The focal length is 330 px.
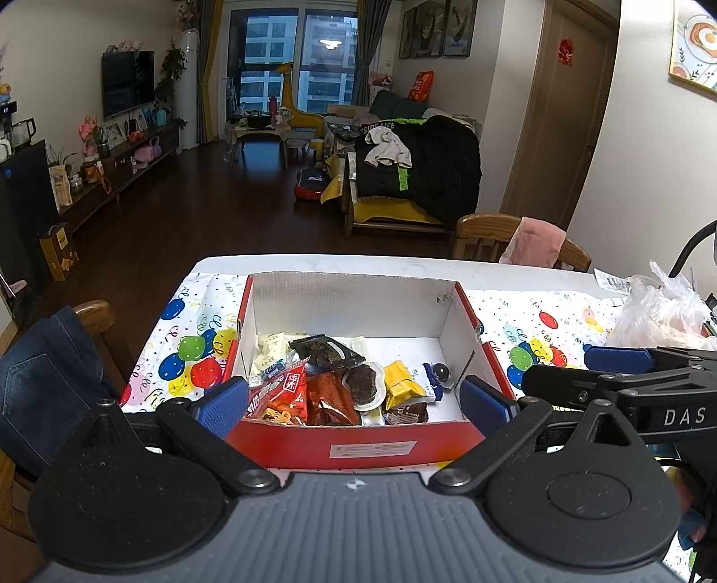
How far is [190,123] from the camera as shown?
146.03 inches

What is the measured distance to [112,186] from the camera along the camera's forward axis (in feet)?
7.466

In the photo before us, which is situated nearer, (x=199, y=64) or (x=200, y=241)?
(x=200, y=241)

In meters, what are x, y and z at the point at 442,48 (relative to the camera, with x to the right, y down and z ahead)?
(0.779, -2.230, 2.305)

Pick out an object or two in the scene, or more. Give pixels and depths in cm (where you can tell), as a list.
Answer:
- box (374,449): 29.5 cm
- red packet (287,395): 32.4 cm
- table (359,265)

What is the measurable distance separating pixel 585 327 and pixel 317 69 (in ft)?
15.902

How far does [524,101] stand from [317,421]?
2.342 meters

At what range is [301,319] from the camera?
46.4 centimetres

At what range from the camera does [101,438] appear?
6.7cm

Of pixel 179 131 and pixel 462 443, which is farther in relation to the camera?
pixel 179 131

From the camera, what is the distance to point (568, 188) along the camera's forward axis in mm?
2243

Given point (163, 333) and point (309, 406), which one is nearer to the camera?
point (309, 406)

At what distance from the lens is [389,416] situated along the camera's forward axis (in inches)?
14.45

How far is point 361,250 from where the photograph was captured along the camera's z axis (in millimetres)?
2100

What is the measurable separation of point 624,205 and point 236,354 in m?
1.300

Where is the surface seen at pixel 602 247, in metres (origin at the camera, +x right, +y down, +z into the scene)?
(0.958, -0.198, 1.030)

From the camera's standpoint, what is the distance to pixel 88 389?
1.390 ft

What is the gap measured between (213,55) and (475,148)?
395.0 cm
